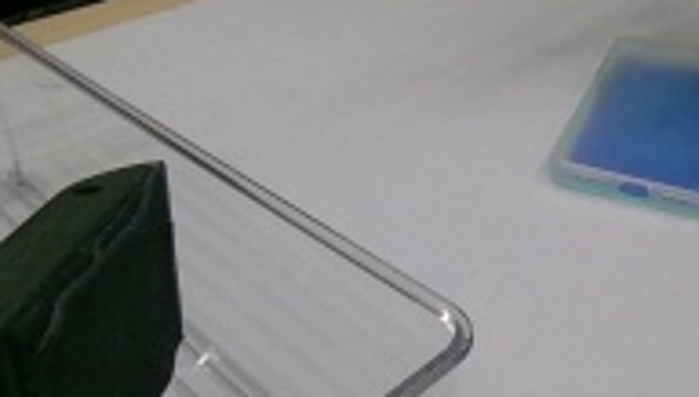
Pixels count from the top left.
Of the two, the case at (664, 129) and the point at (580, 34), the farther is the point at (580, 34).
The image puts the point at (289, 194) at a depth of 32 cm.
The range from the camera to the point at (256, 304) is 22 cm.
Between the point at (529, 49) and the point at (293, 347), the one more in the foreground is the point at (293, 347).
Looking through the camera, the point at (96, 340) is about 8 cm away.
